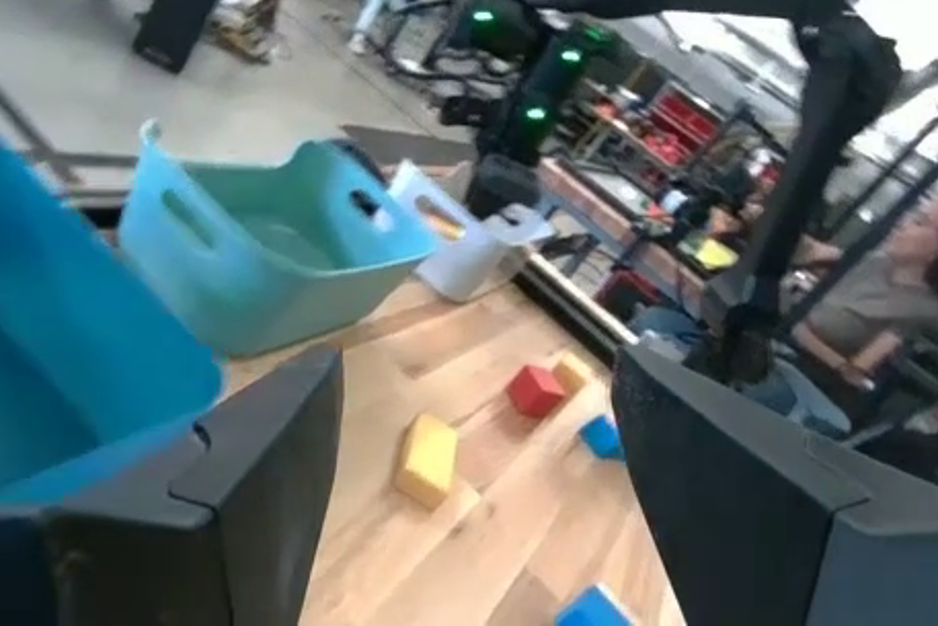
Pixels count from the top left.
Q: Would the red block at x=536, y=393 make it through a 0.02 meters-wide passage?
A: Nope
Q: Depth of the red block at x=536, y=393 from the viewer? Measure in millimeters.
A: I'd estimate 534 millimeters.
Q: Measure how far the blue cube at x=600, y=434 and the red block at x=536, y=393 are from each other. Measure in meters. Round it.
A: Looks like 0.08 meters.
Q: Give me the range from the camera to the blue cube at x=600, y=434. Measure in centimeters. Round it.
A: It's roughly 56 centimeters from the lens.
